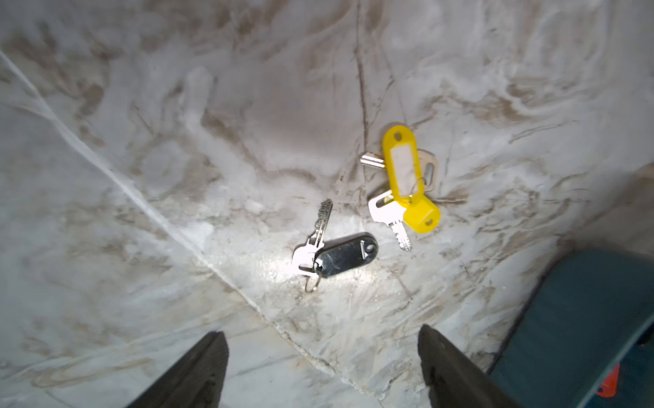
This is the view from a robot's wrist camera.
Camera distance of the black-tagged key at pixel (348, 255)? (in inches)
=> I'd estimate 6.5 in.
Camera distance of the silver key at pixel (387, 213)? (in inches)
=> I'd estimate 6.4 in.
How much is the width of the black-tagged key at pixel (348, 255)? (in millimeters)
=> My estimate is 21 mm.
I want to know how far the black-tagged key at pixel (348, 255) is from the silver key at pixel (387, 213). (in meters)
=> It comes to 0.039 m.
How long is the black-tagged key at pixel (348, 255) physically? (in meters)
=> That's around 0.048 m.
